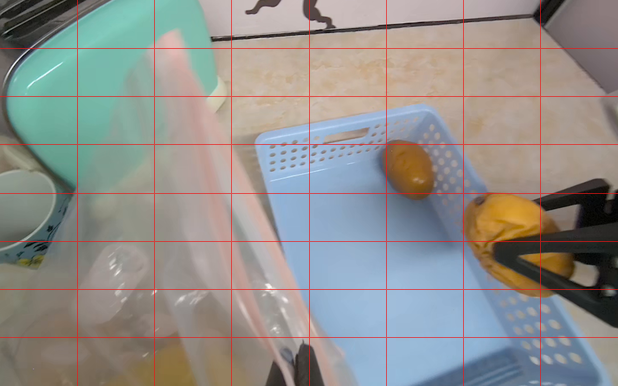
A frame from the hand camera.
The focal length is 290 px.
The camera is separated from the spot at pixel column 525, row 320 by 0.331 m.
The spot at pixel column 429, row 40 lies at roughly 0.630 m from the camera.
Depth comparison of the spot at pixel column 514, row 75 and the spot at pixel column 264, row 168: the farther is the spot at pixel column 514, row 75.
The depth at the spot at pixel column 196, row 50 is 0.366 m.
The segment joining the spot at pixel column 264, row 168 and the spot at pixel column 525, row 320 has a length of 0.332 m.
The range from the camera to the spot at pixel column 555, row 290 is 0.217 m.
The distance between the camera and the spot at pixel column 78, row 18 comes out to 0.244 m.
